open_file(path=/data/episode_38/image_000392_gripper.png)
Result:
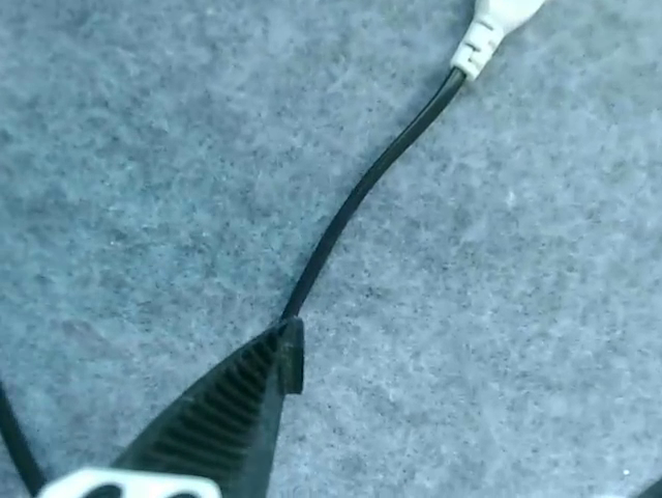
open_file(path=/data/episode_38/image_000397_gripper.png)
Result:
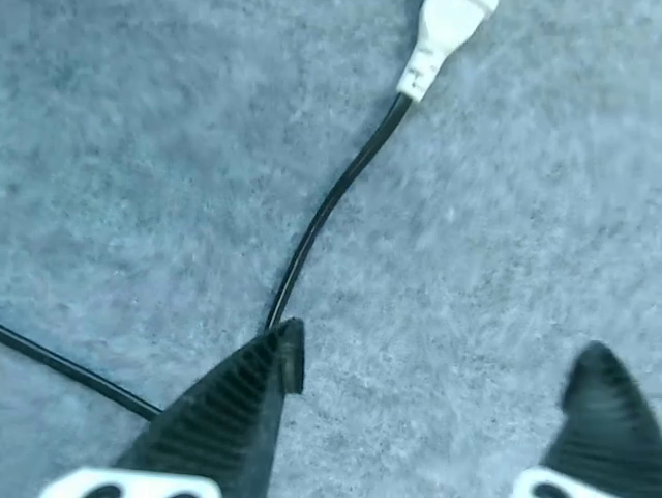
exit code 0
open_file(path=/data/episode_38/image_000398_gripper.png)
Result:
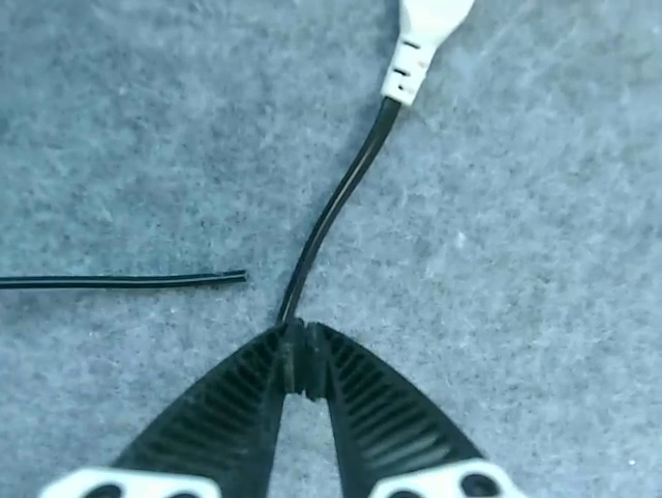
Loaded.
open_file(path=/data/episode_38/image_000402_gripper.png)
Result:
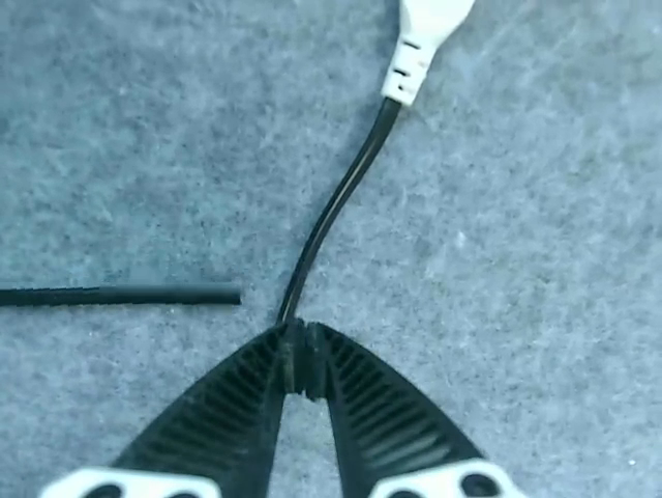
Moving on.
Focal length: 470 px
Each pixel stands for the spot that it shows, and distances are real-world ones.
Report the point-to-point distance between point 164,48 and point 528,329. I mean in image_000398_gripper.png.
0.134 m
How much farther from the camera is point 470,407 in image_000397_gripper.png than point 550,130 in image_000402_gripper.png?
0.041 m
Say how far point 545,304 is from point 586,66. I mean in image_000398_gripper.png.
0.070 m
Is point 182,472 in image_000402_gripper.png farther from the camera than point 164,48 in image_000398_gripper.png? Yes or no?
no
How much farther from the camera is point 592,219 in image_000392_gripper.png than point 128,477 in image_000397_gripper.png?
0.074 m
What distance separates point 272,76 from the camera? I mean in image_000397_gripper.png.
0.155 m
